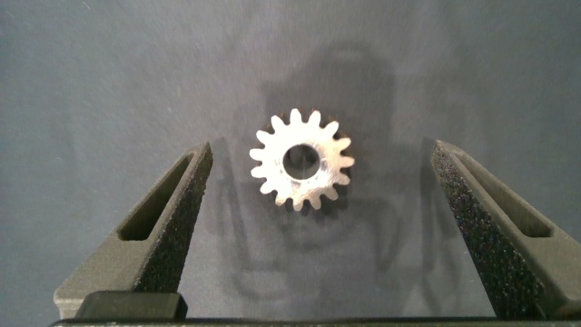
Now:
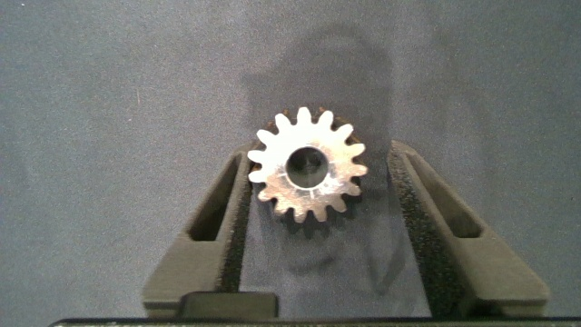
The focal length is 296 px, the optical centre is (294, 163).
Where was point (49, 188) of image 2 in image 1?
[94, 167]
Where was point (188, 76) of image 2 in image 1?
[221, 76]
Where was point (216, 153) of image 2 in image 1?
[241, 144]
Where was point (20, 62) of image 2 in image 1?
[80, 58]
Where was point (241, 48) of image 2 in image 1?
[269, 54]
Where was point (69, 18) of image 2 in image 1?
[124, 23]
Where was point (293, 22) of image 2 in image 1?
[314, 34]
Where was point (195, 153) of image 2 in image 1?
[223, 142]
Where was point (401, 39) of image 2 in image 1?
[406, 53]
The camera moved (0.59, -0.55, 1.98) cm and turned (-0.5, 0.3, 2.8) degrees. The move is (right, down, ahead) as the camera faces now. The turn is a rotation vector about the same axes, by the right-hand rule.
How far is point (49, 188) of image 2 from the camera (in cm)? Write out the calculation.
Match in image 1: (94, 167)
Lens distortion: small
Without the rotation = (94, 167) rotated by (0.5, -0.3, -2.8) degrees = (92, 174)
Parallax in x = 92 - 49 = 43 px
Pixels from centre = 92 - 294 = -202 px
Depth = (focal length * move right - pixels from centre * move ahead) / parallax = (296 * 0.59 - (-202) * 1.98) / 43 = (174.64 - (-399.96)) / 43 = 574.6 / 43 = 13.4 cm
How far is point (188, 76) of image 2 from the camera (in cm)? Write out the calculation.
Match in image 1: (221, 76)
Lens distortion: small
Without the rotation = (221, 76) rotated by (0.5, -0.3, -2.8) degrees = (215, 77)
Parallax in x = 215 - 188 = 27 px
Pixels from centre = 215 - 294 = -79 px
Depth = (focal length * move right - pixels from centre * move ahead) / parallax = (296 * 0.59 - (-79) * 1.98) / 27 = (174.64 - (-156.42)) / 27 = 331.06 / 27 = 12.3 cm
